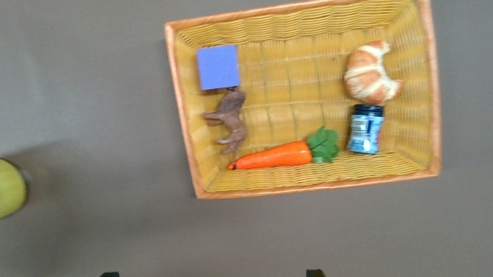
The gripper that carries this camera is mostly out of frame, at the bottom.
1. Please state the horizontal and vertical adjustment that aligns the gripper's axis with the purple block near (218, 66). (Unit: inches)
0.5 inches to the left and 6.5 inches up
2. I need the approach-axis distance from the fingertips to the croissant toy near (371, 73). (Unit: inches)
roughly 13.4 inches
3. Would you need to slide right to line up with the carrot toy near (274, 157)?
yes
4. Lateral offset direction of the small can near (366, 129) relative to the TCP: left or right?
right
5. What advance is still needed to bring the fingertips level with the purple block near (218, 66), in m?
roughly 0.336 metres
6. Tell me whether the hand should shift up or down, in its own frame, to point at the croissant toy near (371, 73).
up
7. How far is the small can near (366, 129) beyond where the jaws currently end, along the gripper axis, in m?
roughly 0.348 metres
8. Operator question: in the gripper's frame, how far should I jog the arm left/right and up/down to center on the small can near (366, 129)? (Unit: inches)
8.8 inches to the right and 2.7 inches up
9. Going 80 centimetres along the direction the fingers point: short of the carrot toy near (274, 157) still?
no
